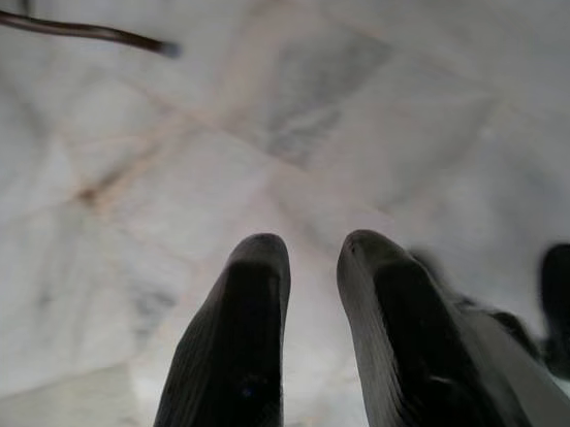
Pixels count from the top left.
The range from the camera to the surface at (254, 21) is 79.2 cm.
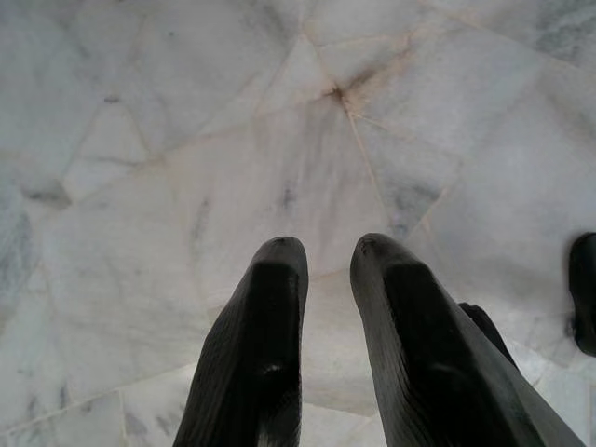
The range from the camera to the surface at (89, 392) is 77.9 cm.
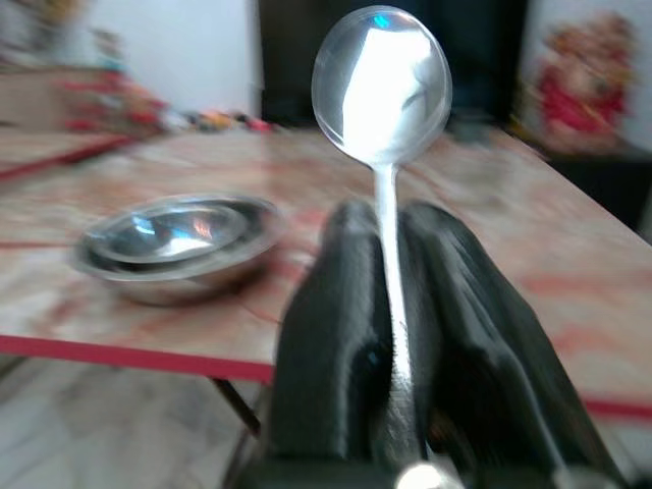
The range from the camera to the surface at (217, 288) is 32.4 cm.
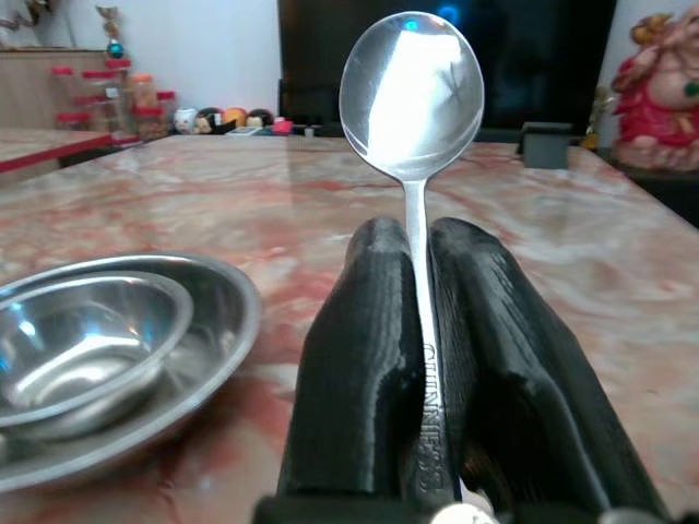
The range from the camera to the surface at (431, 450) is 6.8 cm.
